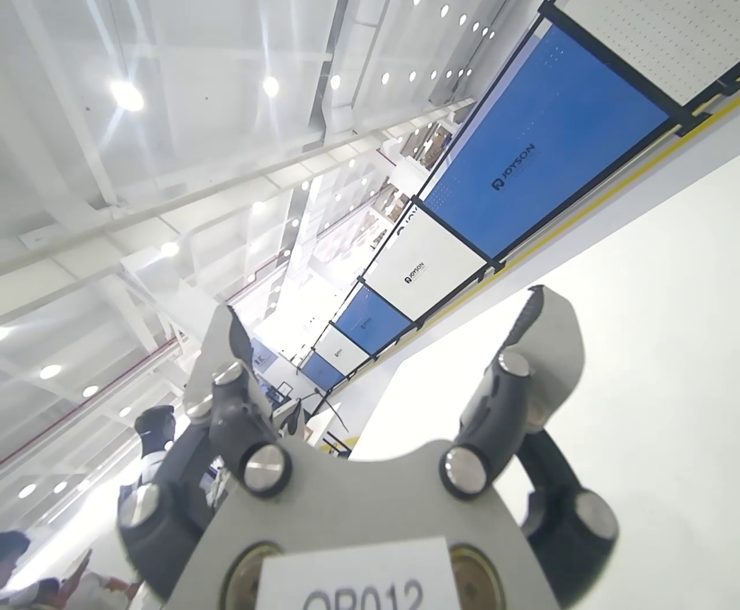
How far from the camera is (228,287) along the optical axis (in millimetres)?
5095

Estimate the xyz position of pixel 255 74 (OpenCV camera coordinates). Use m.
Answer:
(-1.532, -2.460, 2.994)

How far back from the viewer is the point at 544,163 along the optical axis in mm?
1749

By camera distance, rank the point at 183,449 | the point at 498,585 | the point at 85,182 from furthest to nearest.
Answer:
the point at 85,182, the point at 183,449, the point at 498,585

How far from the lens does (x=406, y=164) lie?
17.572 ft

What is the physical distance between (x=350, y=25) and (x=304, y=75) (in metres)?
0.860

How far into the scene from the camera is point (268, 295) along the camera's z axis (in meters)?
5.523

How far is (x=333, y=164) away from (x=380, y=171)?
1.085 metres

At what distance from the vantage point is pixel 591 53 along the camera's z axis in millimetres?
1414

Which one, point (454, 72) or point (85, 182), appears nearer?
point (85, 182)

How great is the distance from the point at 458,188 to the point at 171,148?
332.7 cm

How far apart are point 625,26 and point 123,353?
259.29 inches

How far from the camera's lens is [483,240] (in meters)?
2.214

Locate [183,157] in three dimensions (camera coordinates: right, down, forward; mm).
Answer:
(-2525, -1595, 3186)

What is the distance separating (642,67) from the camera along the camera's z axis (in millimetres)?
1255

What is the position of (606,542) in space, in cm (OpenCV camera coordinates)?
(4.9, 5.7, 5.7)

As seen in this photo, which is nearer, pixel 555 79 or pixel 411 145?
pixel 555 79

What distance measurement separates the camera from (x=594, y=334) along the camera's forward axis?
1.021 ft

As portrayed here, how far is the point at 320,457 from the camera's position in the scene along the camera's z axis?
0.060 m

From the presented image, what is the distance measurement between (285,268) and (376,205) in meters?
2.375

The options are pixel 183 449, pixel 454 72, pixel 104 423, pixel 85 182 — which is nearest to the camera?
pixel 183 449

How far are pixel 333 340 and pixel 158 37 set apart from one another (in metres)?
3.578

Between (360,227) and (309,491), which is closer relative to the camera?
(309,491)
